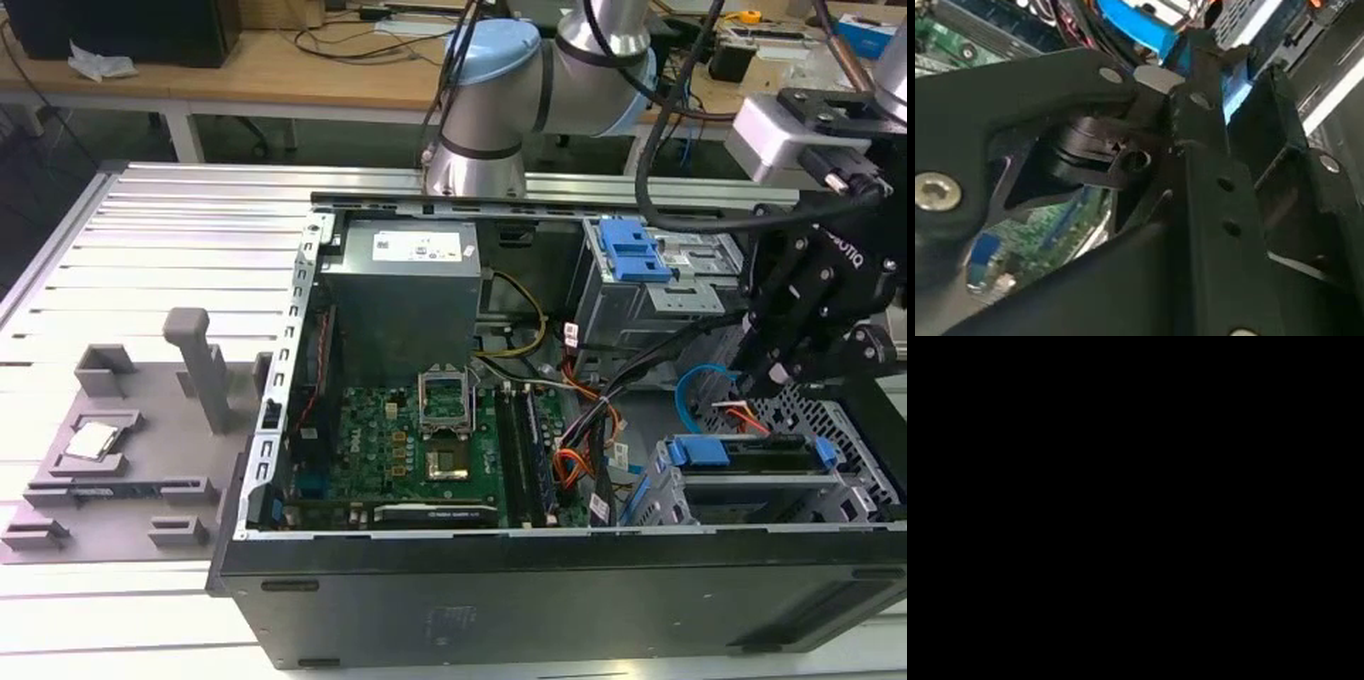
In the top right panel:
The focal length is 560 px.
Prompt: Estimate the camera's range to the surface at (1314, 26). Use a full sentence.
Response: The surface at (1314, 26) sits 7.2 inches from the camera.

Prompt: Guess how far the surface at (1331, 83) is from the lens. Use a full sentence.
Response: The distance between the lens and the surface at (1331, 83) is 7.7 inches.

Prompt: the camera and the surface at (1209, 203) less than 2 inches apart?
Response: No

